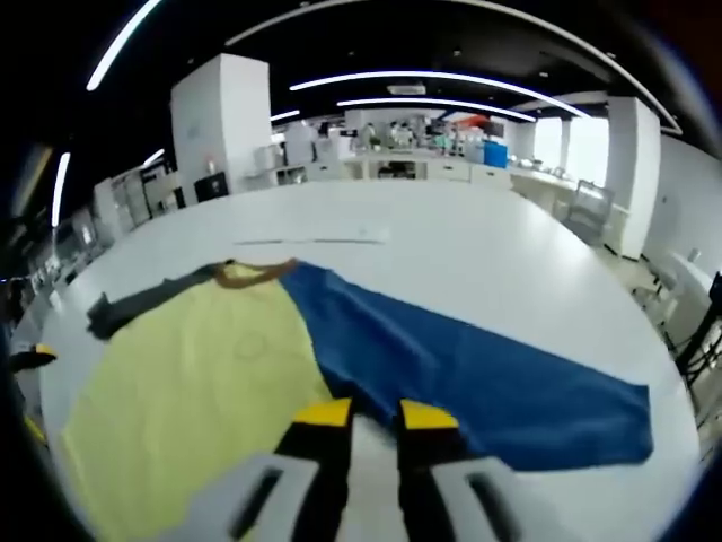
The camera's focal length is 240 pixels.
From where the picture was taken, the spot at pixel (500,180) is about 72 inches away.
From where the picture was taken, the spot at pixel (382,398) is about 6 inches away.
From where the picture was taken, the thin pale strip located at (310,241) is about 15 inches away.
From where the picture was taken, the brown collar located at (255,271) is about 12 inches away.
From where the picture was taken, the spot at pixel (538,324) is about 8 inches away.
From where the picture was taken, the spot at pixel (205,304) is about 9 inches away.
